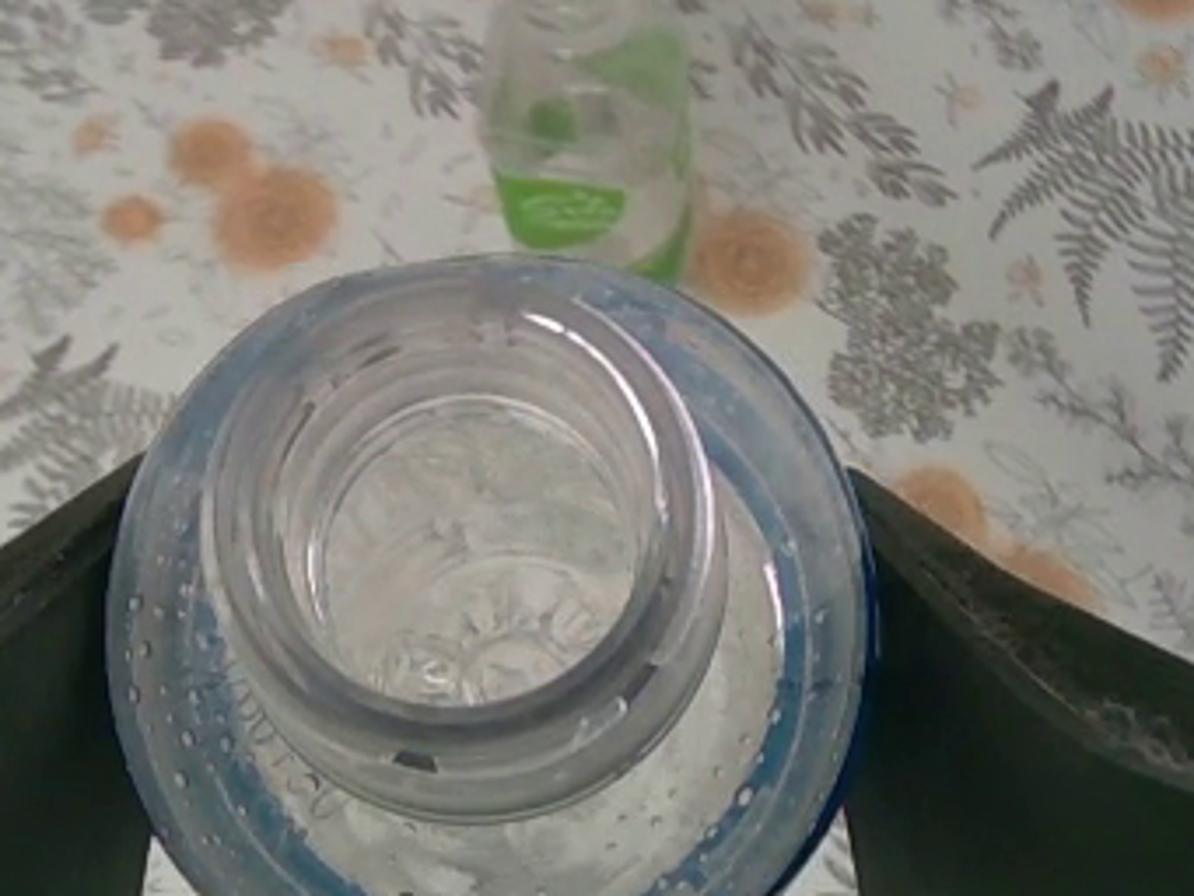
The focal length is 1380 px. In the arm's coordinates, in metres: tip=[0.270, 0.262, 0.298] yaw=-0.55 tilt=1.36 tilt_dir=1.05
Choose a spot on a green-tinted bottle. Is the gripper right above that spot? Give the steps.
Green-tinted bottle: at (589, 117)
Going straight down, the gripper lands at: (501, 489)
Offset right in the picture ~ 0.001 m
Offset up in the picture ~ 0.168 m
Picture right, in the arm's axes = (cos(yaw), sin(yaw)) = (cos(-0.55), sin(-0.55)) = (0.853, -0.523)
Picture up, in the arm's axes = (-sin(yaw), cos(yaw)) = (0.523, 0.853)
Move = offset right * picture right + offset up * picture up = 0.001 * (0.853, -0.523) + 0.168 * (0.523, 0.853) = (0.089, 0.143) m
Goal = tip + move = (0.270, 0.262) + (0.089, 0.143) = (0.359, 0.405) m
Length of the move = sqrt(0.089**2 + 0.143**2) = 0.168 m
Lined up (within 0.02 m)? 0.168 >= 0.02, so no
